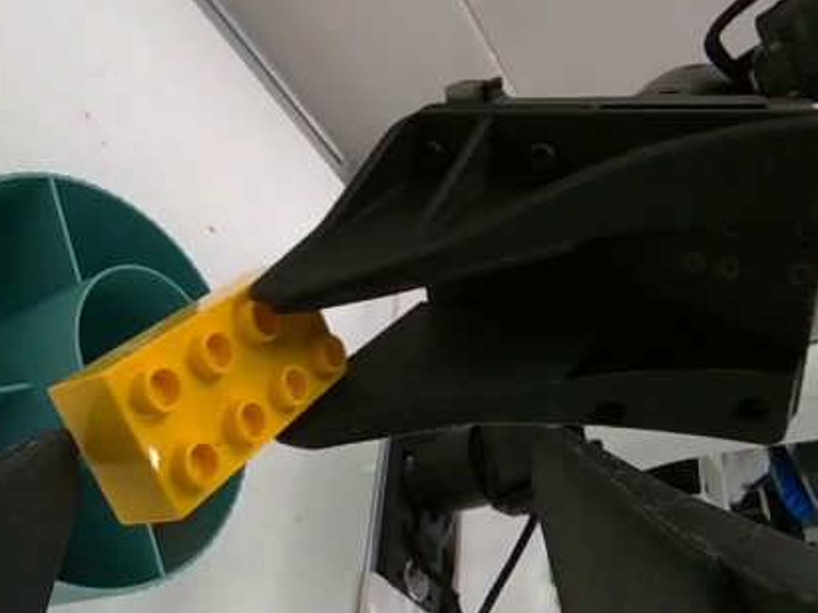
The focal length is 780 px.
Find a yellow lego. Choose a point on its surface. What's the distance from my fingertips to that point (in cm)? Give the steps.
Where the fingertips would meet: pixel (299, 444), depth ~ 14.9 cm
Yellow lego: pixel (168, 416), depth ~ 14.6 cm
Forward = object depth - fingertip depth = 14.6 - 14.9 = -0.3 cm
Right of the fingertips ~ -2.5 cm
Down from the fingertips ~ -0.5 cm
Distance = sqrt(forward**2 + right**2 + down**2) = sqrt((-0.3)**2 + (-2.5)**2 + (-0.5)**2) = 2.6 cm
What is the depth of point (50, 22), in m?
0.43
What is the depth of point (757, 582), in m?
0.07
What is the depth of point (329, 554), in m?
0.50
